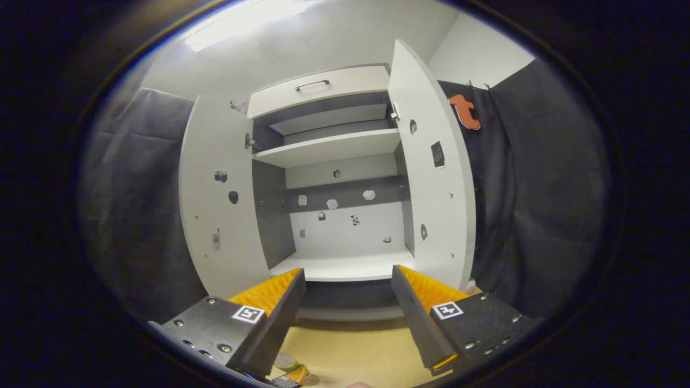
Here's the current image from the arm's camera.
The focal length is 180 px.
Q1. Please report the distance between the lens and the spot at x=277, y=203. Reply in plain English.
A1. Relative to the camera, the spot at x=277, y=203 sits at a depth of 68.0 cm.

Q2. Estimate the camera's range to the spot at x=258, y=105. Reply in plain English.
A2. The estimated depth of the spot at x=258, y=105 from the camera is 48.7 cm.

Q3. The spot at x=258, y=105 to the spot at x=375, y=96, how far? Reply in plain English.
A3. Taking depth into account, the spot at x=258, y=105 and the spot at x=375, y=96 are 41.5 cm apart.

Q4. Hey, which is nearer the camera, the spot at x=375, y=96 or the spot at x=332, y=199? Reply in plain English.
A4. Of the spot at x=332, y=199 and the spot at x=375, y=96, the one nearer the lens is the spot at x=375, y=96.

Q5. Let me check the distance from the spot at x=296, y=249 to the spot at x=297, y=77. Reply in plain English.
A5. Straight-line distance, the spot at x=296, y=249 to the spot at x=297, y=77: 86.5 cm.

